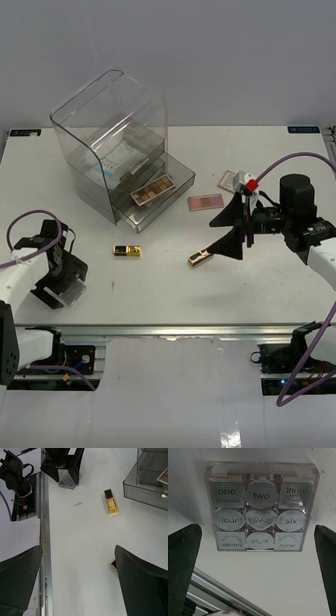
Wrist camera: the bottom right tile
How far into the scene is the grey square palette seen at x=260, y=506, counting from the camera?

13.2 cm

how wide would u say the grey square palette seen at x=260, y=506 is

6.4 cm

